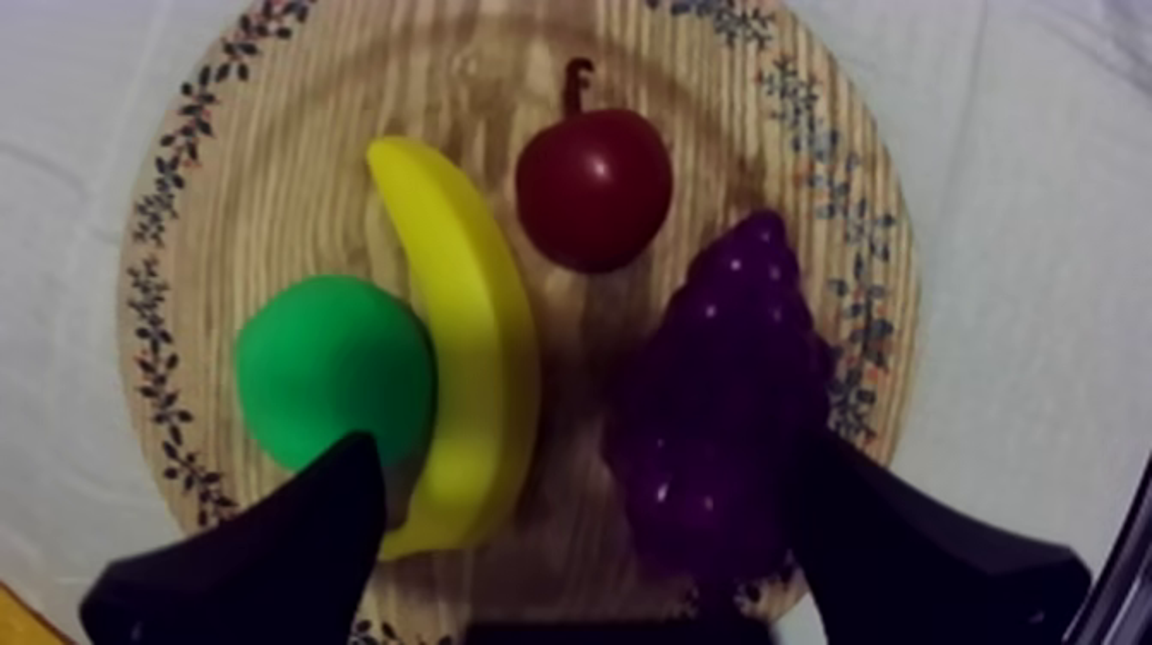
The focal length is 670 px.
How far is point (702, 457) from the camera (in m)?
0.194
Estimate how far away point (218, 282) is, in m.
0.249
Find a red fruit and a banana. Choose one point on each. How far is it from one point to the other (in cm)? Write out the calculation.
Red fruit: at (594, 167), depth ≈ 19.4 cm
Banana: at (462, 265), depth ≈ 20.5 cm
Difference in the image plane ≈ 5.0 cm
Depth difference = 20.5 - 19.4 = 1.1 cm
Total distance = sqrt(difference in the image plane^2 + depth difference^2) = sqrt(5.0^2 + 1.1^2) = 5.1 cm
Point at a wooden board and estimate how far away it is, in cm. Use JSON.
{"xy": [326, 74], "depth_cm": 24.3}
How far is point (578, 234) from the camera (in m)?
0.203
